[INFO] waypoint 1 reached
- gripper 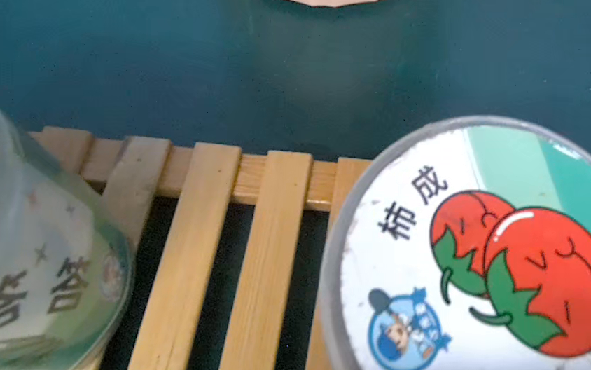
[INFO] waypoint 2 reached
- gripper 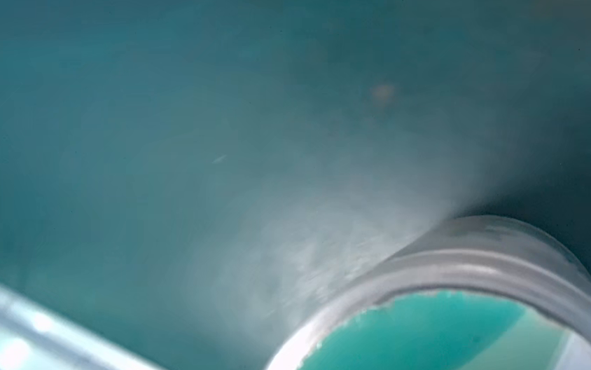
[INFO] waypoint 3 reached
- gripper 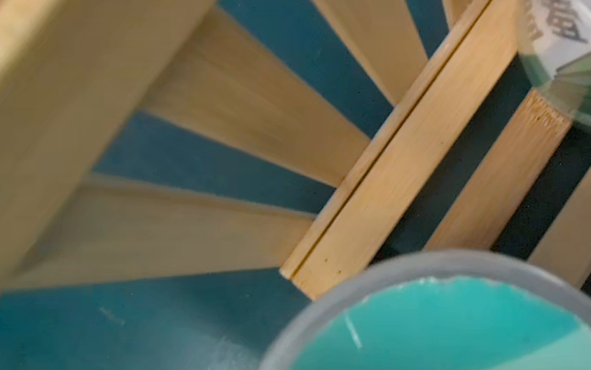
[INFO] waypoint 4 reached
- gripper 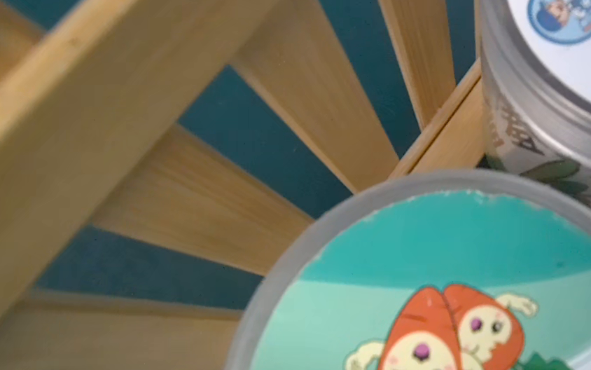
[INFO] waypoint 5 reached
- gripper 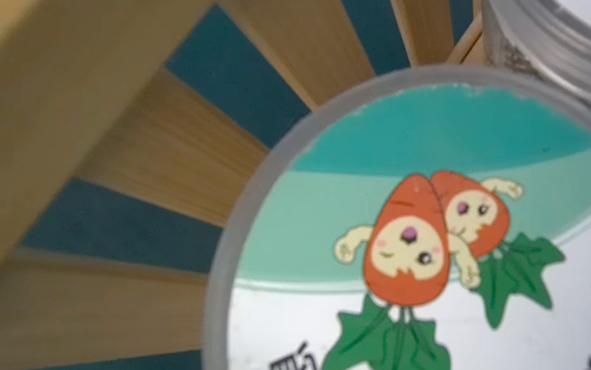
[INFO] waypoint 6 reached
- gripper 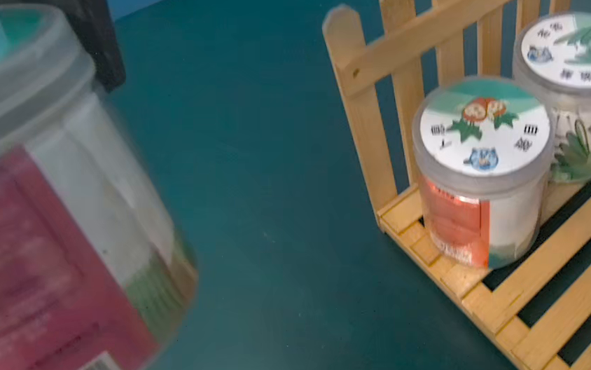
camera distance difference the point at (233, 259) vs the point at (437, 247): 8 centimetres
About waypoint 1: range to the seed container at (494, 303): 10 centimetres
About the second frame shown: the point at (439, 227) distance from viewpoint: 17 centimetres
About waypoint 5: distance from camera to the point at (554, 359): 6 centimetres
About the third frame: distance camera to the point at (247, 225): 14 centimetres
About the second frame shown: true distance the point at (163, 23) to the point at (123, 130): 5 centimetres
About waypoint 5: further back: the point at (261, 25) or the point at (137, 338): the point at (137, 338)
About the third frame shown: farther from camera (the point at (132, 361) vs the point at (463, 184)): the point at (132, 361)
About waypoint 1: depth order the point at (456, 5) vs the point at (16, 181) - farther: the point at (456, 5)
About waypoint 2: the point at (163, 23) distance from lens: 25 centimetres
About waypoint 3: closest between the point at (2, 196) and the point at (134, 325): the point at (2, 196)
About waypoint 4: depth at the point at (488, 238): 8 centimetres
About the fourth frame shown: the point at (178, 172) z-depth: 10 centimetres
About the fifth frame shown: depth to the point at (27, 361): 10 centimetres
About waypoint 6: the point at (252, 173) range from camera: 45 centimetres
